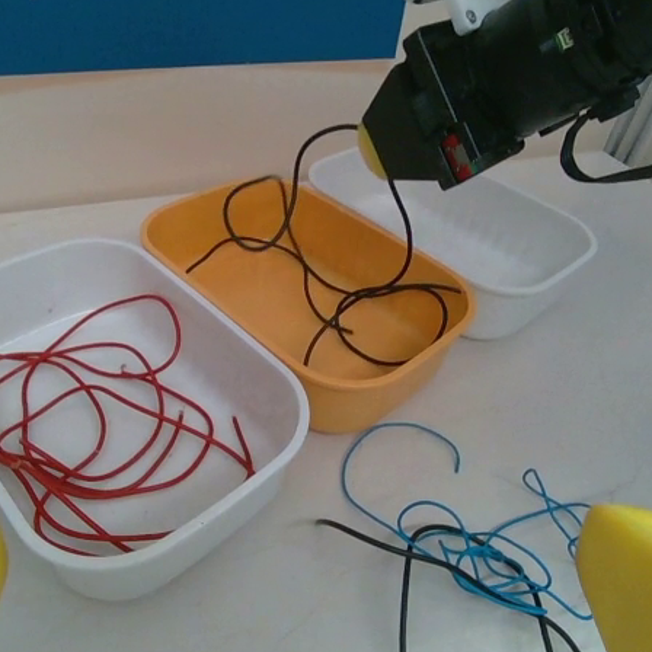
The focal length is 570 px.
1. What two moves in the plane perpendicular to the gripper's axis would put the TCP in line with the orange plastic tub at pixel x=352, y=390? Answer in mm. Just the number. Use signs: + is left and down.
(-39, 108)
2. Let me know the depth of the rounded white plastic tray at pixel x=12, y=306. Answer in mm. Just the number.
407
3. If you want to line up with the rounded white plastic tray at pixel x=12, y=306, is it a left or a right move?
left
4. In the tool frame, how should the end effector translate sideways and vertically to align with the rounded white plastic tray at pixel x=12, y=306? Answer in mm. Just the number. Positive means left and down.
(195, 93)
